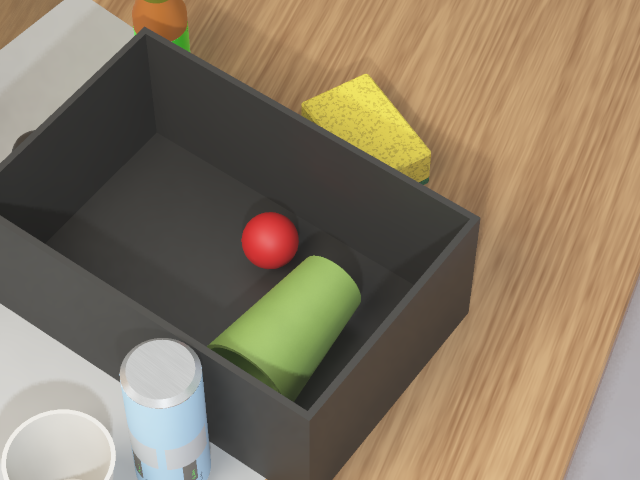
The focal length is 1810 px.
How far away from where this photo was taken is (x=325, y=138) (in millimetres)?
1295

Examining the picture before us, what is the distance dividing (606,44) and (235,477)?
19.78 inches

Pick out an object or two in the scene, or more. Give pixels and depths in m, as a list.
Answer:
- ball (270, 240): 1.336 m

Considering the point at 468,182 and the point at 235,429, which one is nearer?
the point at 235,429

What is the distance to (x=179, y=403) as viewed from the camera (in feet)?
3.783

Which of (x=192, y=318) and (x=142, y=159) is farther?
(x=142, y=159)

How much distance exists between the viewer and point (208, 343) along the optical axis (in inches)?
52.33

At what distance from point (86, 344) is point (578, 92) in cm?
45.9

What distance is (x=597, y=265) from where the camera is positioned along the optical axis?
1374 mm

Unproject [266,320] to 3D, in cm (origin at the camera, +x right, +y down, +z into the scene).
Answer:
(-3.7, 5.6, 125.9)

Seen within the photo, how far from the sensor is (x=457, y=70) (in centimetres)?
148.7

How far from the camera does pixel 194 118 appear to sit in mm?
1391

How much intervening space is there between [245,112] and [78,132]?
124mm

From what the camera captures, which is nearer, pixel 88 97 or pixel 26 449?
pixel 26 449

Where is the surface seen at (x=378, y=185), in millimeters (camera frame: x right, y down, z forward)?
(42, -39, 1294)

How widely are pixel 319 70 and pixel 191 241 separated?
200 millimetres

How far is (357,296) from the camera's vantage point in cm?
130.1

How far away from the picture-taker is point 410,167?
4.550 ft
